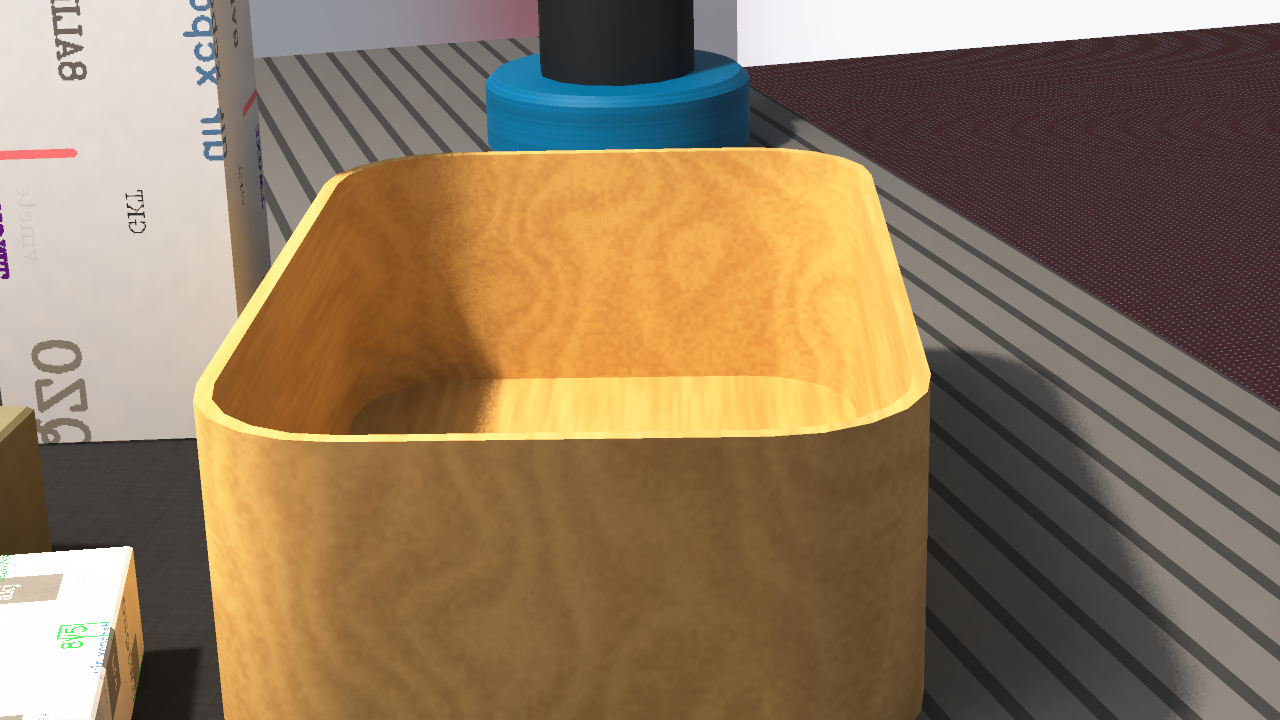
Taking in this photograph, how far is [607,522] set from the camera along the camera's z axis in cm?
43.6

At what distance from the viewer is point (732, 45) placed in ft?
8.945

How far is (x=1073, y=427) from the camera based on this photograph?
0.636 meters

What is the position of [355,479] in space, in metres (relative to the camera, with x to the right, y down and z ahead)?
(-0.057, 0.024, 0.434)

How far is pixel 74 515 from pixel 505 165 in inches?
6.50

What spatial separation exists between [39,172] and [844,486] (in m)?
0.287

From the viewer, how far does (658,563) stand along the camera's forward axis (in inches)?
17.26

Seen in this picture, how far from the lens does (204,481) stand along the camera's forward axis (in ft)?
1.504

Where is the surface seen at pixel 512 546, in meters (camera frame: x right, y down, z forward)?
(-0.026, 0.038, 0.438)

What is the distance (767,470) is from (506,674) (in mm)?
70

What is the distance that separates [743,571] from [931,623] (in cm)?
9.5

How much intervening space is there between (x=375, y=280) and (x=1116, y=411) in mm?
226

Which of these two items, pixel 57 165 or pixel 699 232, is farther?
pixel 699 232

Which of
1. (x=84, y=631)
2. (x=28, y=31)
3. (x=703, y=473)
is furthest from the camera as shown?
(x=28, y=31)

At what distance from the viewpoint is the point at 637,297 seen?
0.667 m

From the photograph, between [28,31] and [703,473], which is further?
[28,31]

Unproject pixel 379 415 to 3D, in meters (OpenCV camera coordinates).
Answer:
(-0.078, 0.017, 0.649)

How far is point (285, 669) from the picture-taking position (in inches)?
17.81

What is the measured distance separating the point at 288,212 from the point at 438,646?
0.465 meters

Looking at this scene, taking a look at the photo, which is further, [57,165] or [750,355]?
[750,355]

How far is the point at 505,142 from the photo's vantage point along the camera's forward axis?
3.098ft

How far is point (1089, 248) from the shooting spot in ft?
12.472

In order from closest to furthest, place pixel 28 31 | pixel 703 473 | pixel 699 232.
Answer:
pixel 703 473 < pixel 28 31 < pixel 699 232
